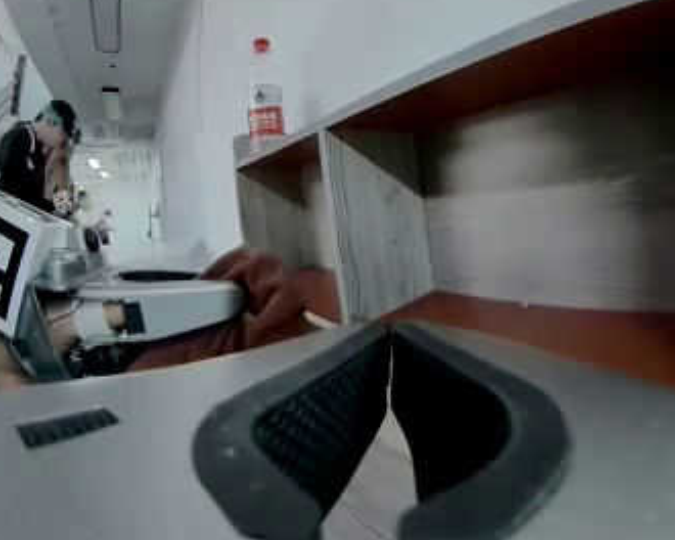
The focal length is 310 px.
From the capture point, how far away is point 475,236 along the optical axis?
32.2cm

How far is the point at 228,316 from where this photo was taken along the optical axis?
21.0 cm

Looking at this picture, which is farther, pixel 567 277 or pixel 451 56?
pixel 567 277

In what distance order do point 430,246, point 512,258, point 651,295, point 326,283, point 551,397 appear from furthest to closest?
point 326,283
point 430,246
point 512,258
point 651,295
point 551,397

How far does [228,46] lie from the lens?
887 mm

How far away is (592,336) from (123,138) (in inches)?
182.96

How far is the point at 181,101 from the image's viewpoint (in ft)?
6.023

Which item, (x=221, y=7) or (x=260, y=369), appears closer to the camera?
(x=260, y=369)

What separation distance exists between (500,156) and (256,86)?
42.6 cm

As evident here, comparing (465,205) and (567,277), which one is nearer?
(567,277)

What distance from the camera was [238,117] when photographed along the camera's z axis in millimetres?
874

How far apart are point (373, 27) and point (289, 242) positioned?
1.353 ft

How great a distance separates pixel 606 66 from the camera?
136 mm

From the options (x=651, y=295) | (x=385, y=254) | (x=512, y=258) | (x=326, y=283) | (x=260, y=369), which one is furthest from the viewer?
(x=326, y=283)

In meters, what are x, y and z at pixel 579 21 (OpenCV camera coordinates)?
(0.113, -0.110, 0.085)

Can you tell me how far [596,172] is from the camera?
0.654 feet

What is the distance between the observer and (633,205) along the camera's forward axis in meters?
0.183

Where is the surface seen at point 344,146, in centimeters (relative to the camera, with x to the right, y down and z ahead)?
(0.5, -12.2, 29.3)

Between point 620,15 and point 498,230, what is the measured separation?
23.8cm

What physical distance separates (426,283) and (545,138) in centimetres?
22.1

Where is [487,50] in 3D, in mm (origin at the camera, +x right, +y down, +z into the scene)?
(83, -119, 129)

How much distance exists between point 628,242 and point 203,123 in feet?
5.014

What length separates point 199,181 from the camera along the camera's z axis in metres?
1.481
